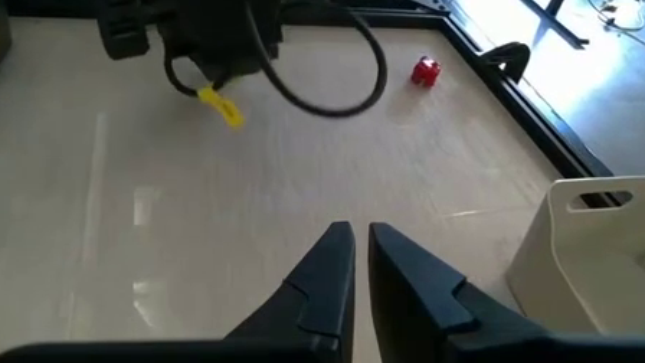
[INFO] camera distance difference pixel [493, 5] vs pixel [475, 320]: 114.7 in
[INFO] d(pixel [304, 176], pixel [435, 294]): 12.6 in
[INFO] camera-to-pixel [575, 218] distance: 13.0 in
[INFO] farther one between pixel [74, 23] and pixel [304, 176]: pixel [74, 23]
[INFO] pixel [398, 108] distance from lens: 18.9 in
[INFO] pixel [435, 294] range from camera: 2.8 in
[INFO] pixel [398, 108] to pixel [493, 5] dist: 114.4 in
